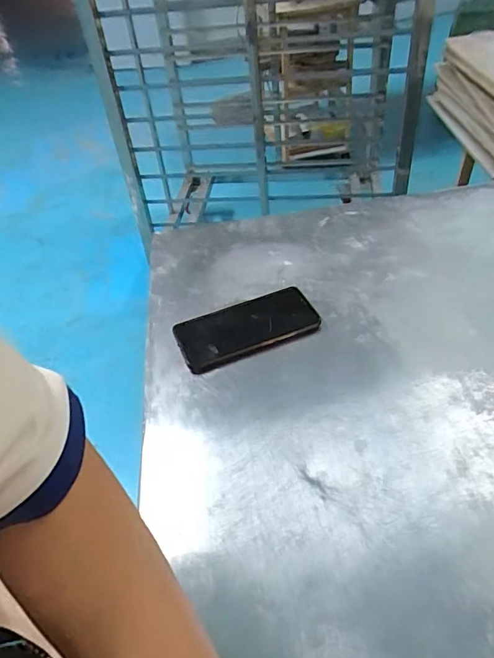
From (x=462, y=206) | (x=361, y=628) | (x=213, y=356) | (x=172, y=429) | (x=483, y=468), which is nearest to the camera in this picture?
(x=361, y=628)

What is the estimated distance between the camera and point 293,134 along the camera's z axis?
7.407ft

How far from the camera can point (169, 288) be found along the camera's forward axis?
0.636 meters

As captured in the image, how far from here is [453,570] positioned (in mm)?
354

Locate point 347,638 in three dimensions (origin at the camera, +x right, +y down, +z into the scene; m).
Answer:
(0.069, 0.212, 0.333)

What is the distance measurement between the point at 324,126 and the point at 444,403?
6.469ft

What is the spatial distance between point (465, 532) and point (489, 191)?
0.548 meters

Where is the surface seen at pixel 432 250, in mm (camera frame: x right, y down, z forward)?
(239, -102, 627)

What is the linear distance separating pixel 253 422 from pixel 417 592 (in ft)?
0.642

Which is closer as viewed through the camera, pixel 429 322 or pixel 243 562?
pixel 243 562

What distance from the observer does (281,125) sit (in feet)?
7.227

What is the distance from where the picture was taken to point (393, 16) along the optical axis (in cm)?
160.1

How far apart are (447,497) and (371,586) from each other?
0.099 meters

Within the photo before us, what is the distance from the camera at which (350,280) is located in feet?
1.984

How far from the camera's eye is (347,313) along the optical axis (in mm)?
565

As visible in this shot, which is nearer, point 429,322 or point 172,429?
point 172,429

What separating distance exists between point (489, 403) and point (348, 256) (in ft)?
0.855

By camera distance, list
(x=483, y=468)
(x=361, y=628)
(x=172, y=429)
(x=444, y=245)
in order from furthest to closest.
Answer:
(x=444, y=245), (x=172, y=429), (x=483, y=468), (x=361, y=628)

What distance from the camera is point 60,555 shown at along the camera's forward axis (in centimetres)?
24.6

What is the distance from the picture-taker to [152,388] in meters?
0.520

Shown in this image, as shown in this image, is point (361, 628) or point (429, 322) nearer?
point (361, 628)

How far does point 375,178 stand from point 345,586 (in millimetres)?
1882

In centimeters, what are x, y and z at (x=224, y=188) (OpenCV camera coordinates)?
(-10.3, -64.0, 220.6)
